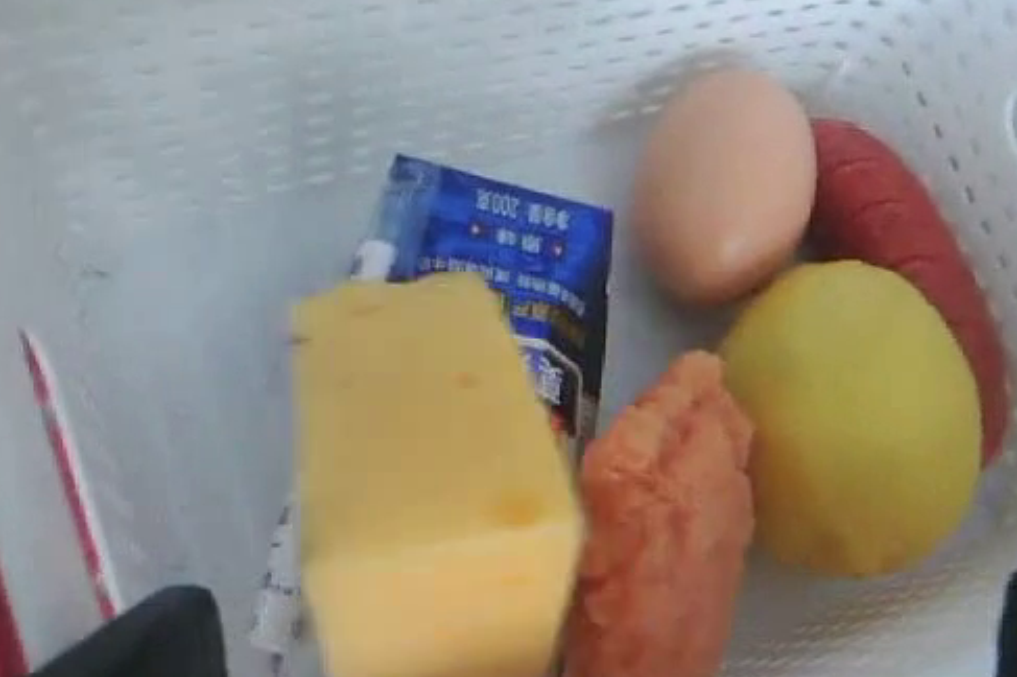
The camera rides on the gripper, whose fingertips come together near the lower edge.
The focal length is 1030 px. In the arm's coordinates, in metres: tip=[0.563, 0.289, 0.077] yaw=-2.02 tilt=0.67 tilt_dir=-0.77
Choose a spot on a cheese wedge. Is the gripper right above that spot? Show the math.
Cheese wedge: pixel (435, 489)
Spot straight below the gripper: (544, 653)
Offset right in the picture ~ -0.021 m
Offset up in the picture ~ 0.020 m
Picture right, in the arm's axes = (cos(yaw), sin(yaw)) = (cos(-2.02), sin(-2.02)) = (-0.434, -0.901)
Picture up, in the arm's axes = (-sin(yaw), cos(yaw)) = (0.901, -0.434)
Move = offset right * picture right + offset up * picture up = -0.021 * (-0.434, -0.901) + 0.020 * (0.901, -0.434) = (0.027, 0.010) m
Target = tip + move = (0.563, 0.289) + (0.027, 0.010) = (0.590, 0.299) m
Distance to move = sqrt(0.027**2 + 0.010**2) = 0.029 m
Lined up (within 0.02 m)? 0.029 >= 0.02, so no
